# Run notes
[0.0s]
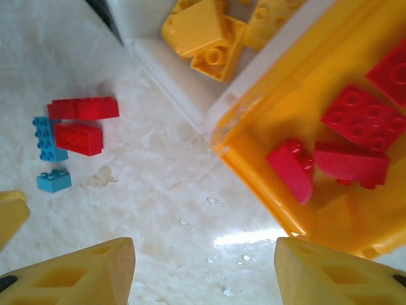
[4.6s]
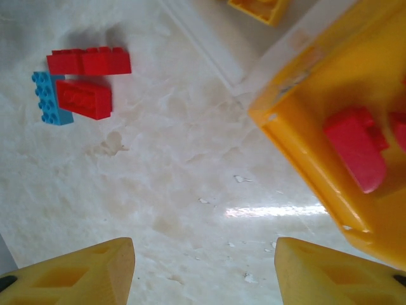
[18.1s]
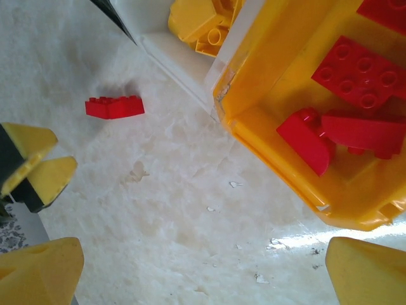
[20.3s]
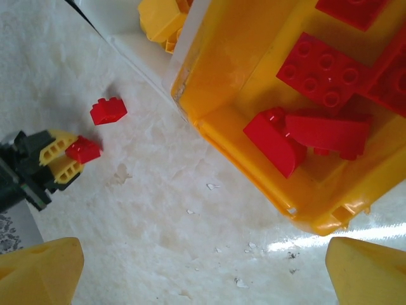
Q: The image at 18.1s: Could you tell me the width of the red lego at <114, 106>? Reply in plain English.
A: The red lego at <114, 106> is approximately 26 mm in width.
